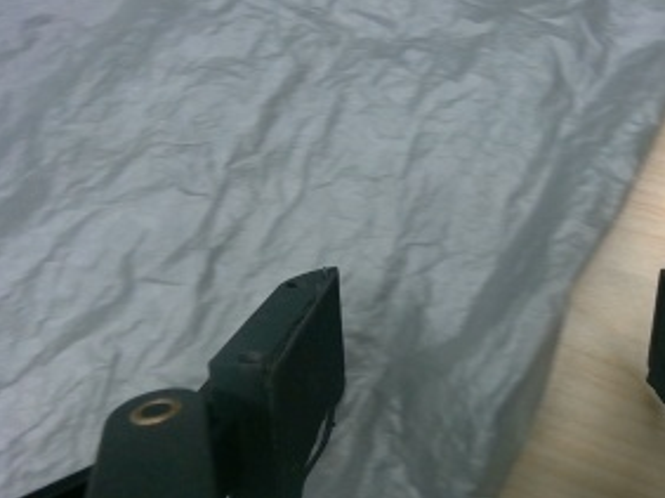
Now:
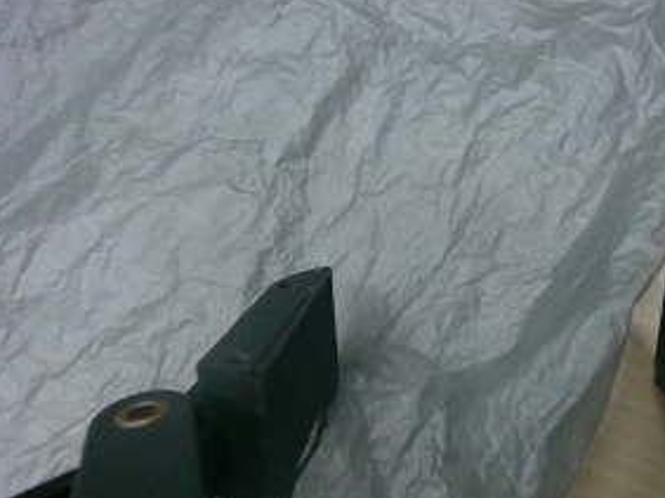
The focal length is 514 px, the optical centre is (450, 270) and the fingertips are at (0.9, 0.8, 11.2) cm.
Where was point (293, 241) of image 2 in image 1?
[244, 238]
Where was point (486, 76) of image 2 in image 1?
[430, 69]
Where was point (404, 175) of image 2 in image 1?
[353, 168]
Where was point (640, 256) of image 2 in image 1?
[576, 238]
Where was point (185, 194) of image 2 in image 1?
[135, 200]
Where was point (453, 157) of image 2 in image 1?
[400, 149]
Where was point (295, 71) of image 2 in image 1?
[241, 75]
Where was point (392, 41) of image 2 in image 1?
[336, 39]
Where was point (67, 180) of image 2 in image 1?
[19, 195]
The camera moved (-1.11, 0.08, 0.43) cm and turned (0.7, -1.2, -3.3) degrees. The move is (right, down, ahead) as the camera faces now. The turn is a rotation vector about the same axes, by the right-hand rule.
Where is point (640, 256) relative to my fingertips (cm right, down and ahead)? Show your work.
Same point in image 1: (576, 238)
Lens distortion: small
With the camera's turn undone = (576, 238) rotated by (-0.7, 1.2, 3.3) degrees = (589, 252)
Disparity in x = 589 - 640 = -51 px
Pixels from centre = 589 - 450 = 139 px
Depth = (focal length · move right - pixels from centre · move ahead) / disparity = (514 · (-1.11) - 139 · 0.43) / (-51) = (-570.54 - 59.77) / (-51) = -630.31 / (-51) = 12.4 cm
Right of the camera = (x - centre x) · depth / focal length = (640 - 450) · 12.4 / 514 = 4.6 cm
Down from the camera = (y - centre y) · depth / focal length = (256 - 270) · 12.4 / 514 = -0.3 cm
Offset = (right, down, depth) - fingertips = (4.6, -0.3, 12.4) - (0.9, 0.8, 11.2) = (3.7, -1.1, 1.2) cm
Would the fingertips close on that exact spot? maybe
